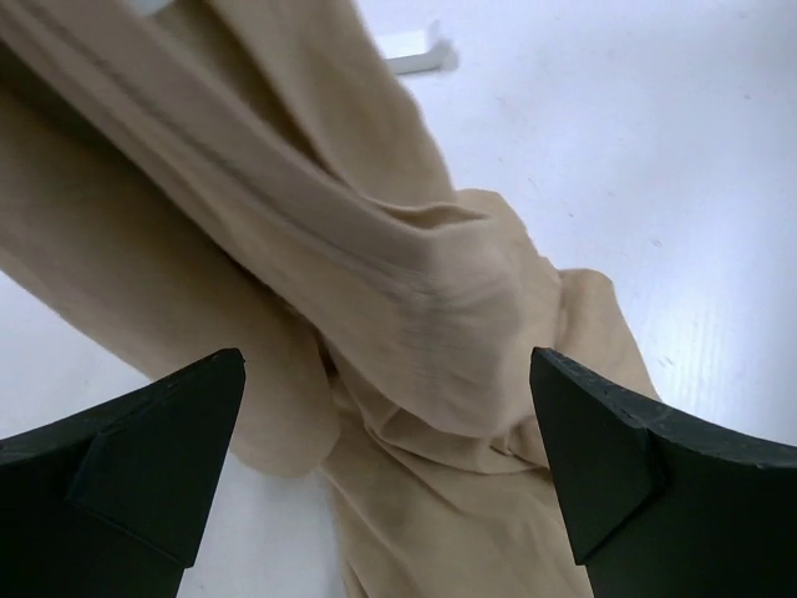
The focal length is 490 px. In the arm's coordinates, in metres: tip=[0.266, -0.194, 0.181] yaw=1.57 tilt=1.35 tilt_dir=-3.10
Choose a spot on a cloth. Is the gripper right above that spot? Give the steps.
Cloth: pixel (303, 173)
Going straight down, the gripper lands at: (440, 443)
Offset right in the picture ≈ -0.009 m
Offset up in the picture ≈ 0.033 m
Picture right, in the arm's axes = (cos(yaw), sin(yaw)) = (cos(1.57), sin(1.57)) = (0.001, 1.000)
Picture up, in the arm's axes = (-sin(yaw), cos(yaw)) = (-1.000, 0.001)
Move = offset right × picture right + offset up × picture up = -0.009 × (0.001, 1.000) + 0.033 × (-1.000, 0.001) = (-0.033, -0.009) m
Goal = tip + move = (0.266, -0.194) + (-0.033, -0.009) = (0.233, -0.203) m
Distance to move = √((-0.033)² + (-0.009)²) = 0.034 m
Lined up (within 0.02 m)? 0.034 ≥ 0.02, so no
